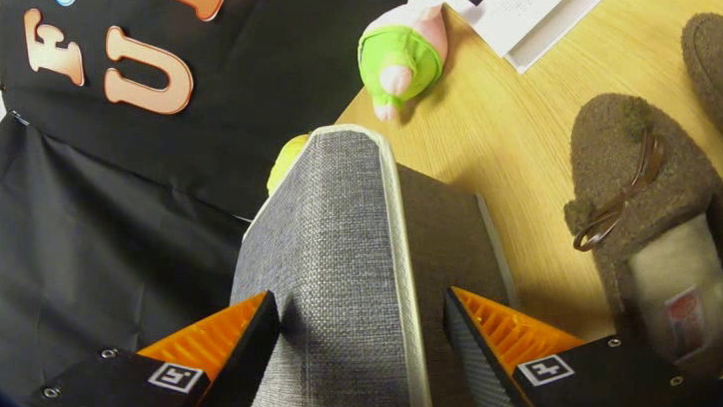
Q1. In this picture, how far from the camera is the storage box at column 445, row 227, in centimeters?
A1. 22.3 cm

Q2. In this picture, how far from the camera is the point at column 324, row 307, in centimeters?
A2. 13.7 cm

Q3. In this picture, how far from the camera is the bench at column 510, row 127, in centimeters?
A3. 28.2 cm

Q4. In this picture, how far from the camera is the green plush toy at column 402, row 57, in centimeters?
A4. 34.0 cm

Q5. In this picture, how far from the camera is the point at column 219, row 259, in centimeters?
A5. 105.7 cm

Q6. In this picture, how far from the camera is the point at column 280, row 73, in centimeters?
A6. 71.7 cm

